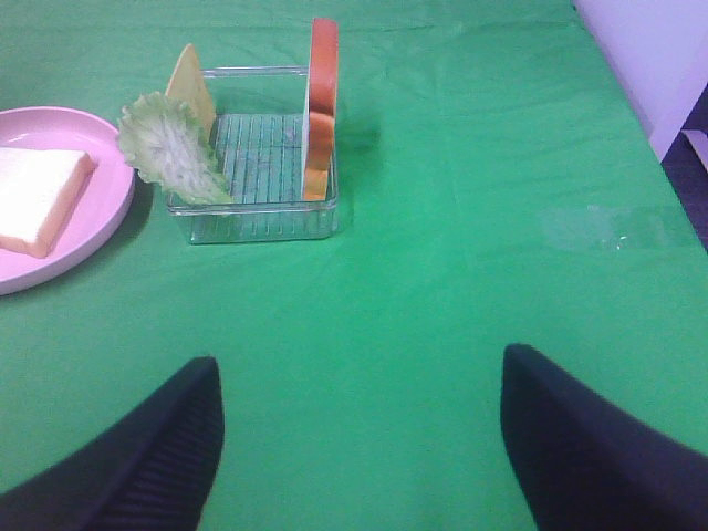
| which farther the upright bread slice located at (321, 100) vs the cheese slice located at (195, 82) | the cheese slice |
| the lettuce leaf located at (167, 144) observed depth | 449 mm |
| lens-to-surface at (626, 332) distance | 410 mm |
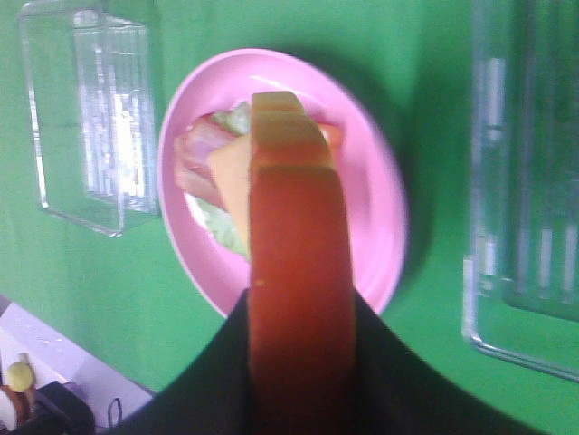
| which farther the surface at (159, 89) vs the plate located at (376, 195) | the surface at (159, 89) |
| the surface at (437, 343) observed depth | 298 mm |
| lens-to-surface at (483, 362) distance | 281 mm |
